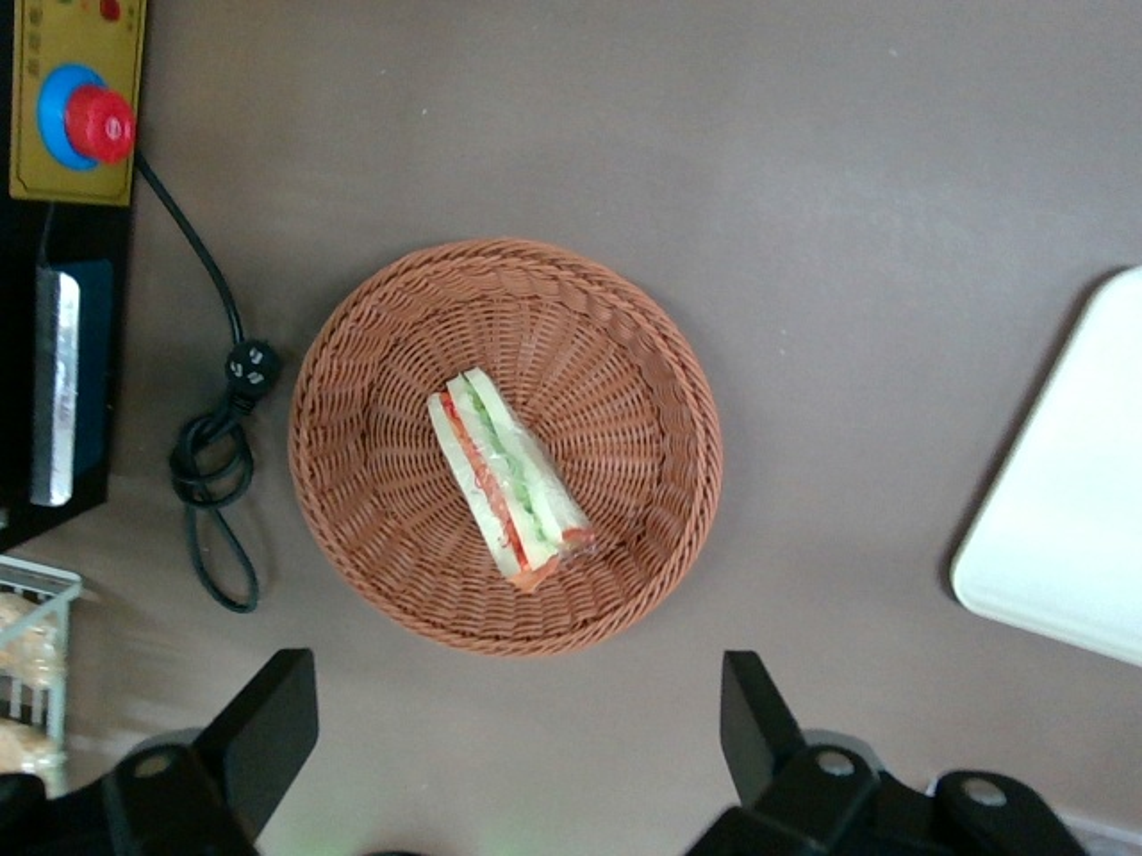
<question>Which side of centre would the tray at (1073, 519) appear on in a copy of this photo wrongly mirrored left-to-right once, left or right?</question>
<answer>Left</answer>
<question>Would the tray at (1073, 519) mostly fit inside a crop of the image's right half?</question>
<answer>Yes</answer>
